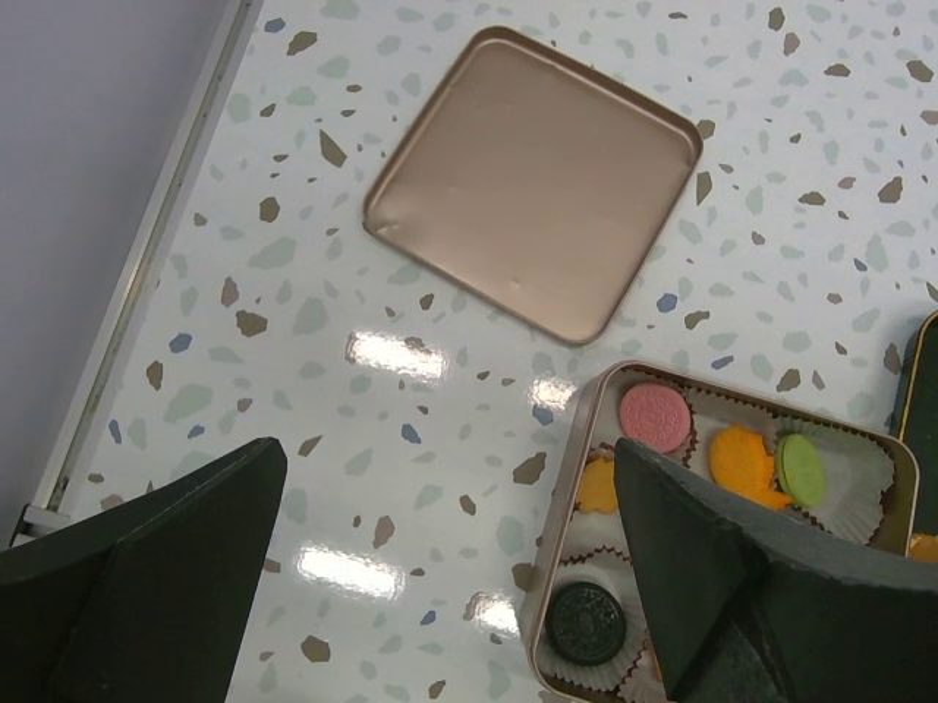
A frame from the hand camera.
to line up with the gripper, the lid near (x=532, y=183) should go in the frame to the left.
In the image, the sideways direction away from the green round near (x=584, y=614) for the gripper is left.
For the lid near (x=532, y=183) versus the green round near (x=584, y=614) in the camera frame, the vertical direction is up.
